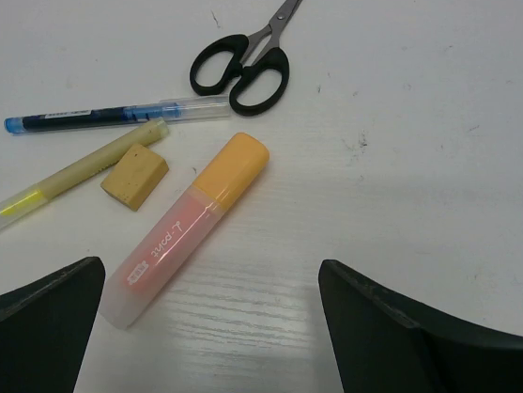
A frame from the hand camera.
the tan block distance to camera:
20.0 cm.
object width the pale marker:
2.3 cm.
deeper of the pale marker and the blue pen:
The blue pen.
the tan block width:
3.3 cm.
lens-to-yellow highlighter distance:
20.8 cm.
